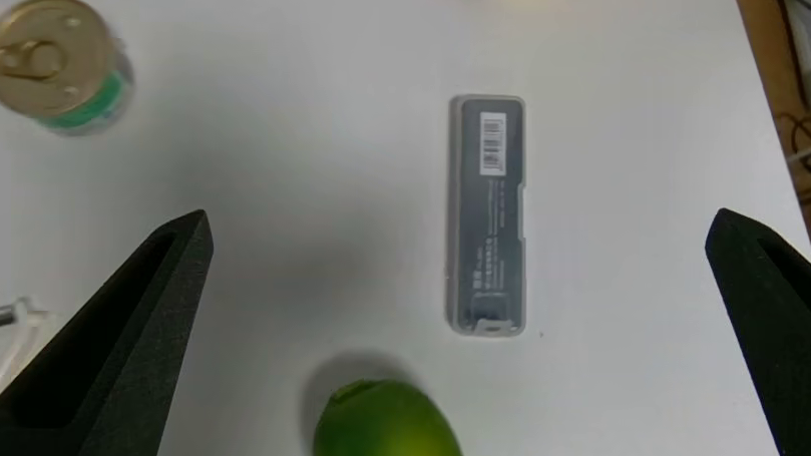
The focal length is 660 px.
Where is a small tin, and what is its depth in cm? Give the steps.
Location: (55, 65)
Edges: (32, 118), (89, 7)
Apparent size = sqrt((89 - 32)^2 + (118 - 7)^2) = 125 px
True size ≈ 6.4 cm
Depth = focal length * true size / apparent size = 660 * 6.4 / 125 = 33.8 cm
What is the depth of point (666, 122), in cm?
37.1
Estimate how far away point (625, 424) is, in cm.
33.8
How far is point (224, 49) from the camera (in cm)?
37.4
